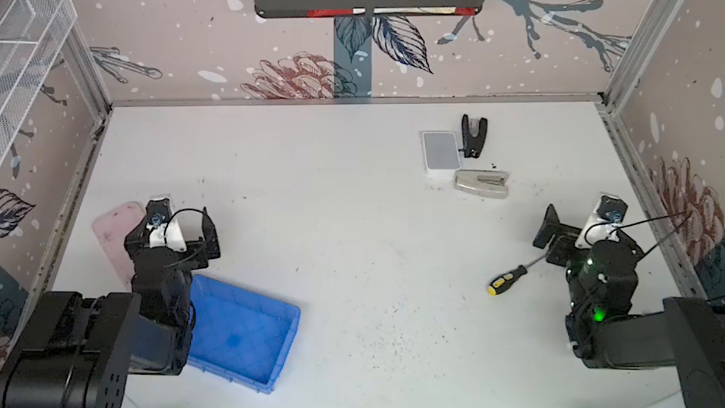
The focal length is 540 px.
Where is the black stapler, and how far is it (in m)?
(472, 143), 1.134 m
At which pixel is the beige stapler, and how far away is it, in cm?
(489, 183), 106.2 cm
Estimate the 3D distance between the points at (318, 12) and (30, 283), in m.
0.731
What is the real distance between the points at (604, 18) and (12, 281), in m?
1.245
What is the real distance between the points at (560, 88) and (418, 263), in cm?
58.5
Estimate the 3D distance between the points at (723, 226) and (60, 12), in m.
1.192
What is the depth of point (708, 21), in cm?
98.4
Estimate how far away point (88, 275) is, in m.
0.969
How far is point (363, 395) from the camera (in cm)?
83.3
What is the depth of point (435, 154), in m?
1.110
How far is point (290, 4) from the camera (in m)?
0.939
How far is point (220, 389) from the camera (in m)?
0.838
